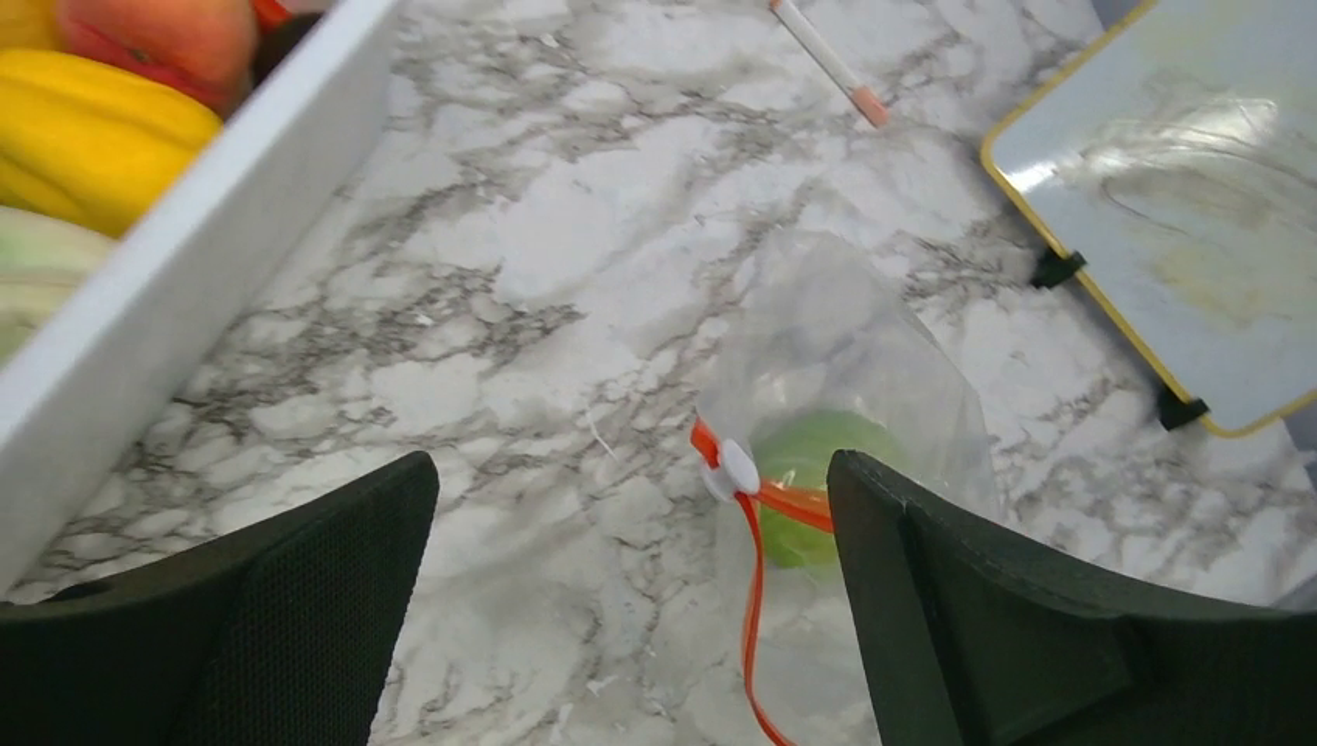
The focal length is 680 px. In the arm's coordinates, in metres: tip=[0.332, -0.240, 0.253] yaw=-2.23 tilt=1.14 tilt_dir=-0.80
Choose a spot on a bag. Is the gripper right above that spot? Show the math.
Bag: pixel (834, 379)
Going straight down, the gripper lands at: (517, 514)
Offset right in the picture ~ 0.201 m
Offset up in the picture ~ 0.090 m
Picture right, in the arm's axes = (cos(yaw), sin(yaw)) = (cos(-2.23), sin(-2.23)) = (-0.612, -0.790)
Picture up, in the arm's axes = (-sin(yaw), cos(yaw)) = (0.790, -0.612)
Move = offset right * picture right + offset up * picture up = 0.201 * (-0.612, -0.790) + 0.090 * (0.790, -0.612) = (-0.052, -0.214) m
Goal = tip + move = (0.332, -0.240) + (-0.052, -0.214) = (0.280, -0.454) m
Distance to move = sqrt((-0.052)**2 + (-0.214)**2) = 0.220 m
Lined up (within 0.02 m)? 0.220 >= 0.02, so no
